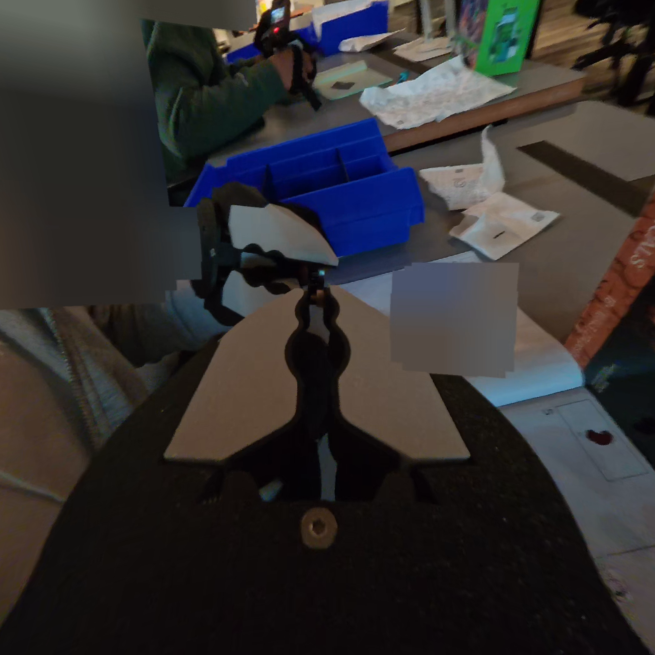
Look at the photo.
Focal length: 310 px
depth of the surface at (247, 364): 85 millimeters
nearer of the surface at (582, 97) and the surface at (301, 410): the surface at (301, 410)
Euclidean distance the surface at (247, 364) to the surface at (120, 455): 34 millimeters
